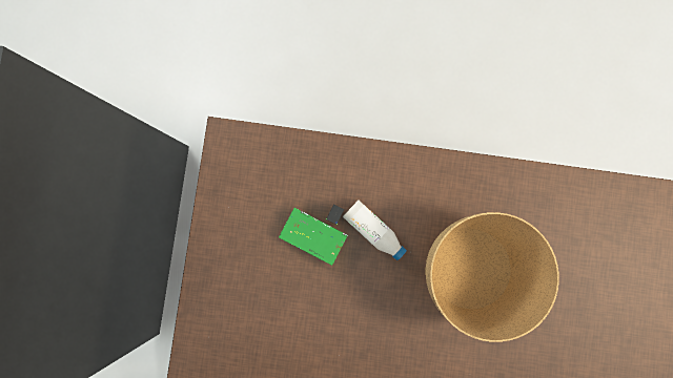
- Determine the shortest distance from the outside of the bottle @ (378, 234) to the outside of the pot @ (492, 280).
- 4.7 centimeters.
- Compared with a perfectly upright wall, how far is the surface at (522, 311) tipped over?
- 8°.
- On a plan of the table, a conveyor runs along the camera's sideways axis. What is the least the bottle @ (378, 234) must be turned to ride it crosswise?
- 49°.
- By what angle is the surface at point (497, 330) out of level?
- 85°.
